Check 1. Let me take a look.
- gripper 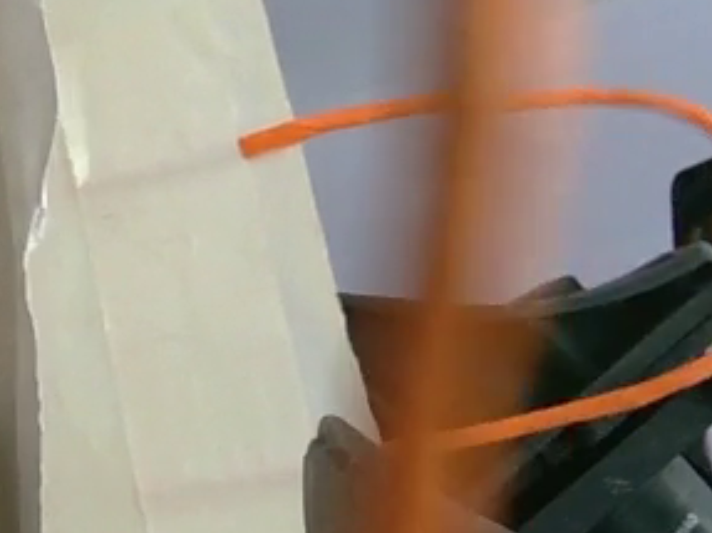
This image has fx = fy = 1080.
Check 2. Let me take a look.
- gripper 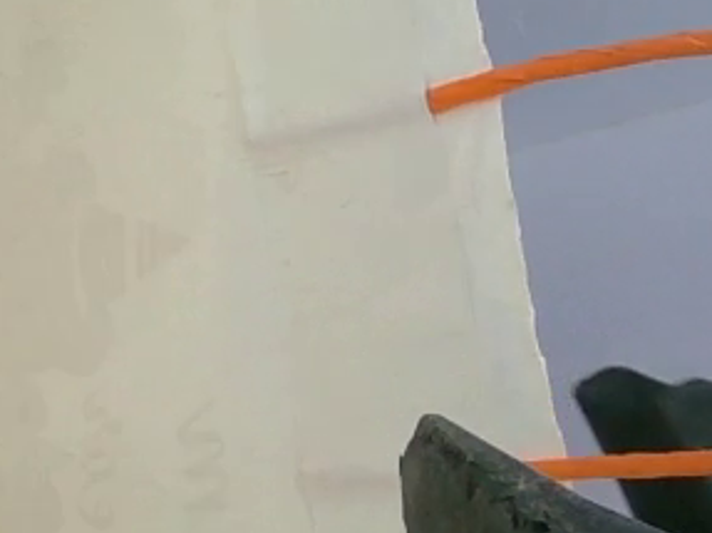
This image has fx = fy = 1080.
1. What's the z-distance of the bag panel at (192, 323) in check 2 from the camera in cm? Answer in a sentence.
In camera coordinates, the bag panel at (192, 323) in check 2 has a depth of 23.2 cm.
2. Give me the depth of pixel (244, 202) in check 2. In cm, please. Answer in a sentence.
Pixel (244, 202) in check 2 lies at roughly 23.4 cm from the camera.
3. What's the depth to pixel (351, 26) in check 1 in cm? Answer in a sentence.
Pixel (351, 26) in check 1 has a depth from the camera of 97.3 cm.
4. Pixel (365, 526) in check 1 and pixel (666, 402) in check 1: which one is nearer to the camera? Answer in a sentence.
Between pixel (365, 526) in check 1 and pixel (666, 402) in check 1, the one closer to the camera is pixel (365, 526) in check 1.
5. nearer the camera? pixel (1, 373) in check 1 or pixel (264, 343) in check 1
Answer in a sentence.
Of pixel (1, 373) in check 1 and pixel (264, 343) in check 1, the lower depth value goes to pixel (1, 373) in check 1.
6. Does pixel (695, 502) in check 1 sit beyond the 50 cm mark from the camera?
No
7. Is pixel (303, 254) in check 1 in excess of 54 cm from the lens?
No
